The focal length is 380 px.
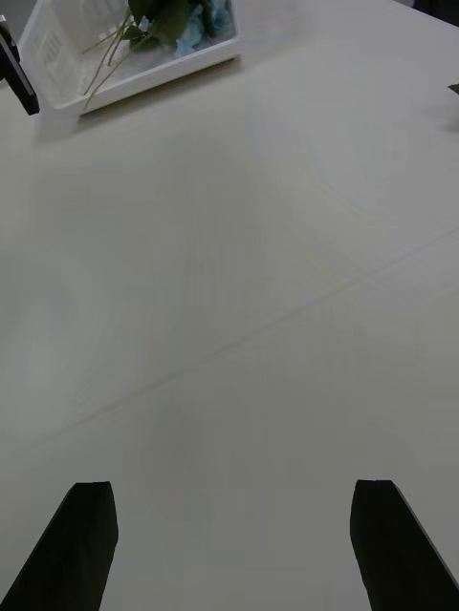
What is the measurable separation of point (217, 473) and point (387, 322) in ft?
0.60

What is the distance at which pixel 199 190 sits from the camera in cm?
46.8

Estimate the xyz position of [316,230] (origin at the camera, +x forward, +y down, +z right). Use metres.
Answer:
(0.382, -0.078, 0.094)

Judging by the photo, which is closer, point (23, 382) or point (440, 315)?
point (440, 315)

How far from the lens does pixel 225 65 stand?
0.61m

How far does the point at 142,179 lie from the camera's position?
1.686 ft

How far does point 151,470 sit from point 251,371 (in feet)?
0.38

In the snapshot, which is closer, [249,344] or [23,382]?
[249,344]

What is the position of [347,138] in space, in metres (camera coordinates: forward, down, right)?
(0.438, -0.197, 0.144)

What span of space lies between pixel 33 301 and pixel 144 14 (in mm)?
534

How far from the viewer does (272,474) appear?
0.917 feet

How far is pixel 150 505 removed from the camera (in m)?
0.29

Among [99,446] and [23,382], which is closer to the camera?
[99,446]

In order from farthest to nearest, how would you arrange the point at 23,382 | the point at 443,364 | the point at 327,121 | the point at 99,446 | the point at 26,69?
the point at 26,69
the point at 327,121
the point at 23,382
the point at 99,446
the point at 443,364

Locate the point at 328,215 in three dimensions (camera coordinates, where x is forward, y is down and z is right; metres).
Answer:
(0.388, -0.095, 0.107)

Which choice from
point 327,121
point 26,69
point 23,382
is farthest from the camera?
point 26,69

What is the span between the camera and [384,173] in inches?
15.54

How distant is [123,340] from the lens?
1.258 feet

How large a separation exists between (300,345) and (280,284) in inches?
2.67

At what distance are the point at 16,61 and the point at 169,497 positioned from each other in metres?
0.38

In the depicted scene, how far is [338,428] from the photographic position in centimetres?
28.2

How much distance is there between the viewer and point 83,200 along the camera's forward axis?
1.745 feet

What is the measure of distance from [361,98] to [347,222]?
206 millimetres
